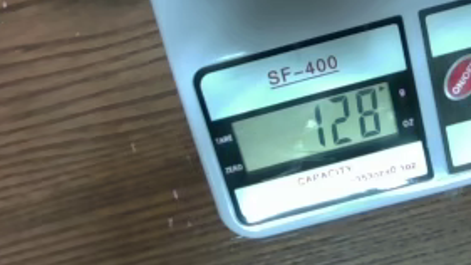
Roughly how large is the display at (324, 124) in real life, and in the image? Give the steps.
Real size ≈ 5.2 cm
Edge pixels: (239, 147), (393, 107)
Size in pixels = √((393 − 239)² + (147 − 107)²) = 159 px
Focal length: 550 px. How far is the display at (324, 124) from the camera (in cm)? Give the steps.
Distance from the camera = focal length × real size / size in pixels = 550 × 5.2 / 159 = 18.0 cm
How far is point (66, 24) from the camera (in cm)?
18.8
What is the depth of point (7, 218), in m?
0.20
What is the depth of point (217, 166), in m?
0.18
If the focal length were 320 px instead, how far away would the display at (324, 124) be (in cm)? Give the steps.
Distance from the camera = focal length × real size / size in pixels = 320 × 5.2 / 159 = 10.5 cm
